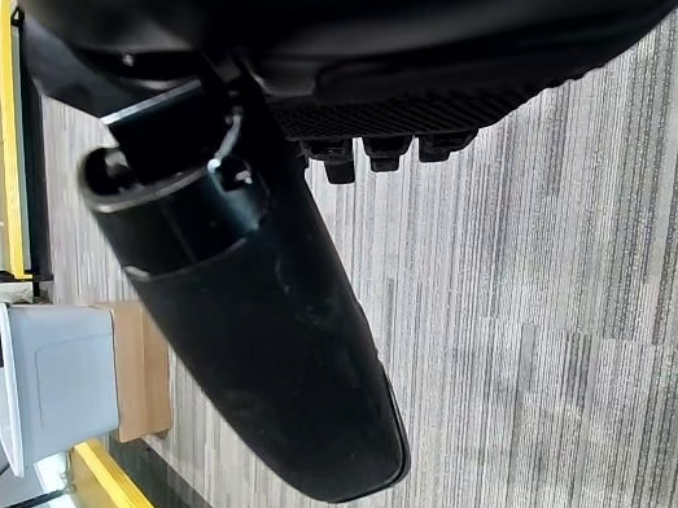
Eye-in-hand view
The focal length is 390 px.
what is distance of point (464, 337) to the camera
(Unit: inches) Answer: 28.7 inches
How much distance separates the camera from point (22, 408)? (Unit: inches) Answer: 46.2 inches
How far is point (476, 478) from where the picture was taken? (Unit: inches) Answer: 27.3 inches
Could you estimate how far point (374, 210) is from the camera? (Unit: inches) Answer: 35.2 inches
